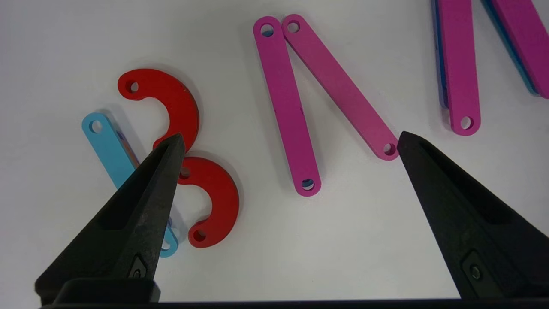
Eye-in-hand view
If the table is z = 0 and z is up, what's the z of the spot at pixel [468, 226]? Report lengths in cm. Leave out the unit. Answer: 13.4
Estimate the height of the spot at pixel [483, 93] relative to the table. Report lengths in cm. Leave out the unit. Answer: 0.0
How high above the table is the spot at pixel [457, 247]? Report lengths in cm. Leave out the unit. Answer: 12.9
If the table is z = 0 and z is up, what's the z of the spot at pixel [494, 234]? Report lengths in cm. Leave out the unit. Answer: 14.1
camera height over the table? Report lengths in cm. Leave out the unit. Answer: 20.9
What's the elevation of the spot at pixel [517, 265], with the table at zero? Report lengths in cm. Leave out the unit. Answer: 14.9
